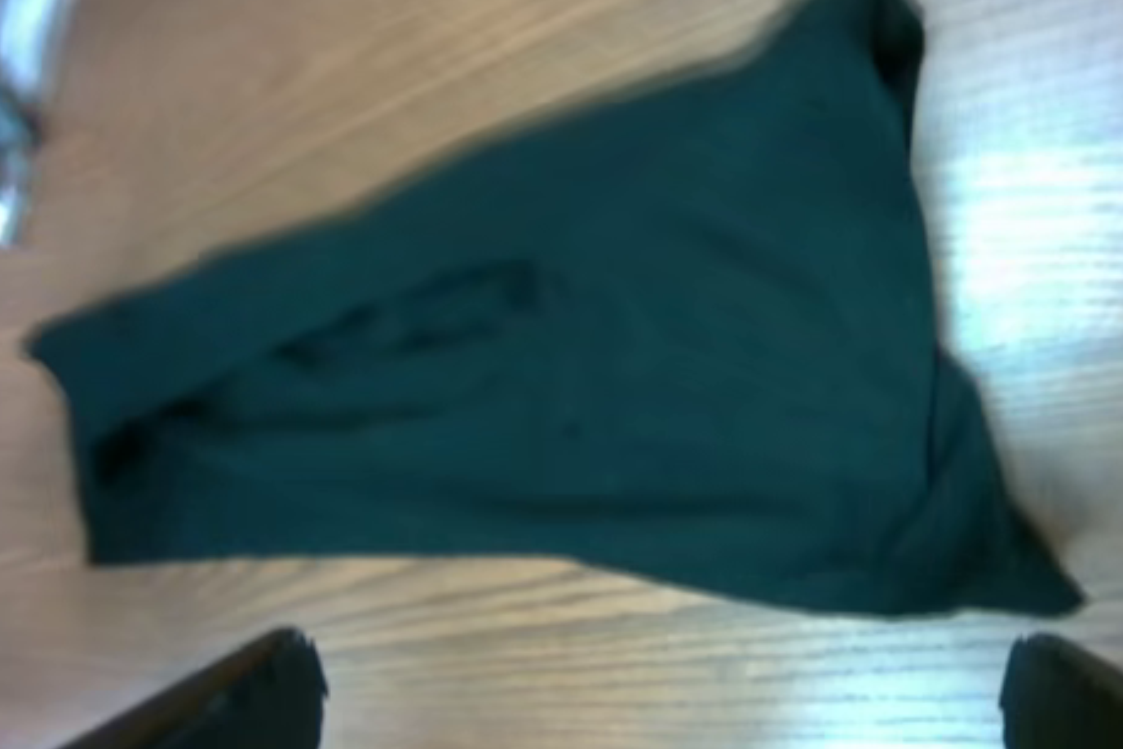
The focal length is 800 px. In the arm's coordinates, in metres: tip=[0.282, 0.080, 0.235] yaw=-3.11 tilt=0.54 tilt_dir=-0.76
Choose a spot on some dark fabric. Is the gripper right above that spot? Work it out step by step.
Dark fabric: at (588, 361)
Going straight down, the gripper lands at: (897, 441)
Offset right in the image ≈ -0.141 m
Offset up in the image ≈ 0.029 m
Image right, in the arm's axes = (cos(yaw), sin(yaw)) = (cos(-3.11), sin(-3.11)) = (-1.000, -0.032)
Image up, in the arm's axes = (-sin(yaw), cos(yaw)) = (0.032, -1.000)
Move = offset right · image right + offset up · image up = -0.141 · (-1.000, -0.032) + 0.029 · (0.032, -1.000) = (0.142, -0.024) m
New position = tip + move = (0.282, 0.080) + (0.142, -0.024) = (0.424, 0.056) m
Length of the move = √(0.142² + (-0.024)²) = 0.144 m
Lined up (within 0.02 m)? 0.144 ≥ 0.02, so no
